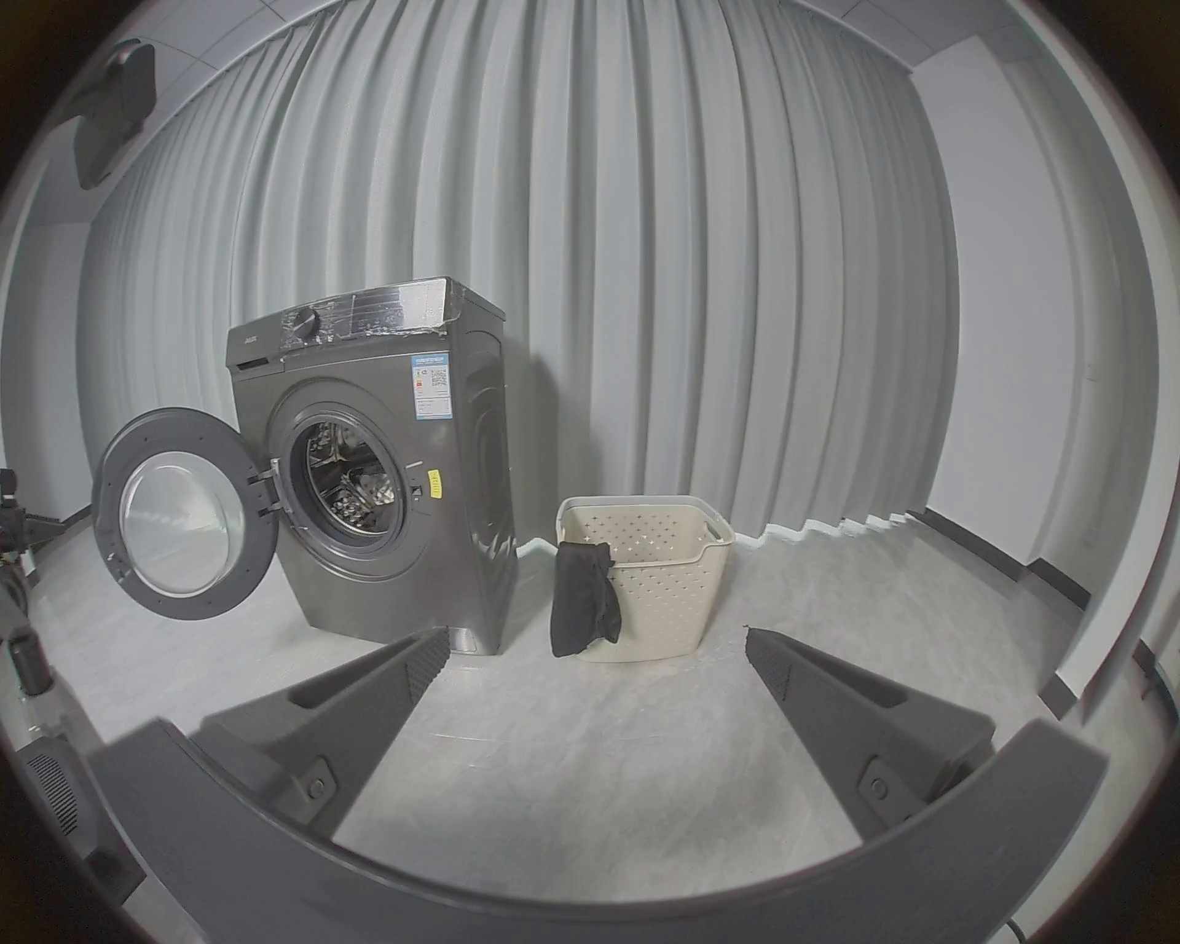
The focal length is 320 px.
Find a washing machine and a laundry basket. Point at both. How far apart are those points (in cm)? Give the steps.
Washing machine: at (362, 463), depth ≈ 85.0 cm
Laundry basket: at (670, 542), depth ≈ 89.3 cm
Difference across the image ≈ 95.0 cm
Depth difference = 89.3 − 85.0 = 4.3 cm
Distance = √(difference across the image² + depth difference²) = √(95.0² + 4.3²) = 95.1 cm
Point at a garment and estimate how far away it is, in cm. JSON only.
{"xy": [584, 614], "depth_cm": 62.1}
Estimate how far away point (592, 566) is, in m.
0.592
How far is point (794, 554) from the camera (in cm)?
117.6
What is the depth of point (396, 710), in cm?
6.5
